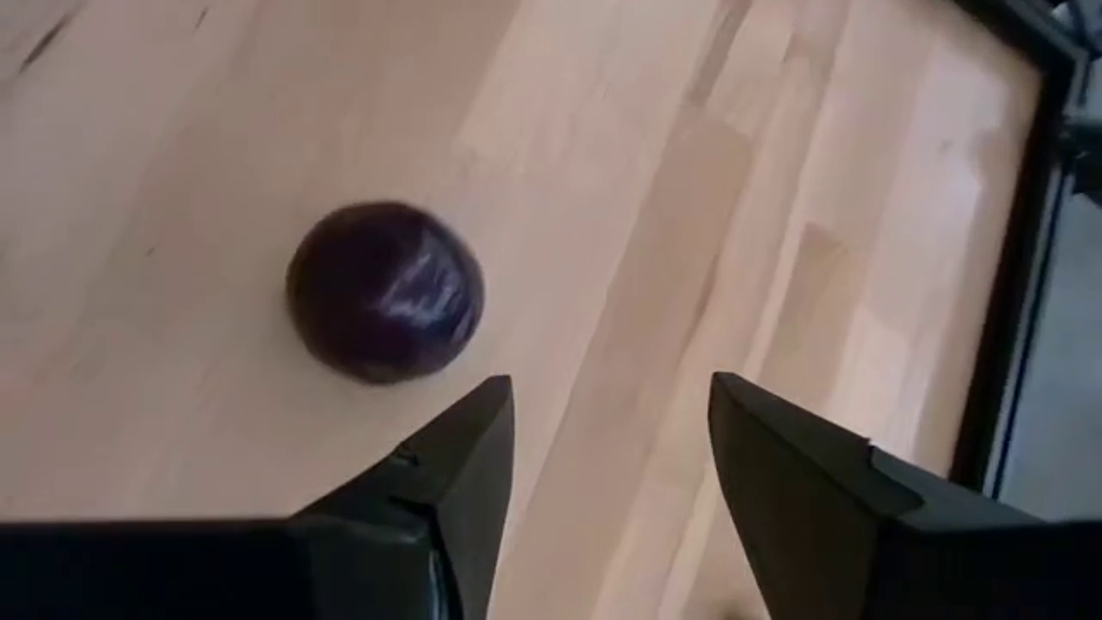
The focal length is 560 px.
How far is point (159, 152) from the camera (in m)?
0.210
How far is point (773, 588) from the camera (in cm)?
8.1
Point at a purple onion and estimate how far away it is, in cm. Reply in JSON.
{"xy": [383, 291], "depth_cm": 18.3}
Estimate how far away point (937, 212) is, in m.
0.346
